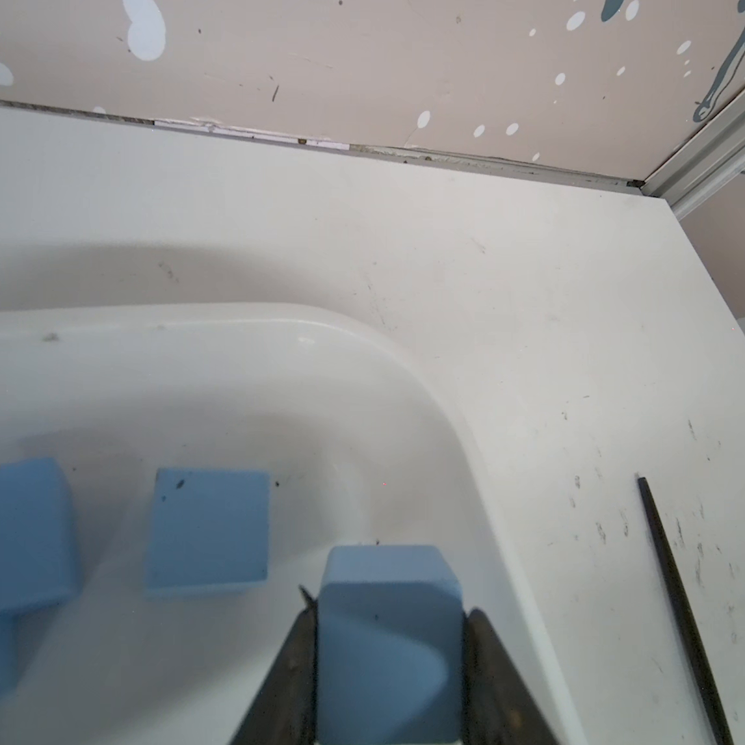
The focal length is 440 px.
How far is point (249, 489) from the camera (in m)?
0.124
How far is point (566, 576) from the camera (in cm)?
19.7
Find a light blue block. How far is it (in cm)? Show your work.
Position in the image: (389, 599)
Edges: (317, 646), (461, 646)
Apparent span = 461 − 317 = 144 px
Real span ≈ 2.8 cm
Depth = focal length × real span ÷ apparent span = 440 × 2.8 ÷ 144 = 8.6 cm
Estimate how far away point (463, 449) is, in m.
0.123
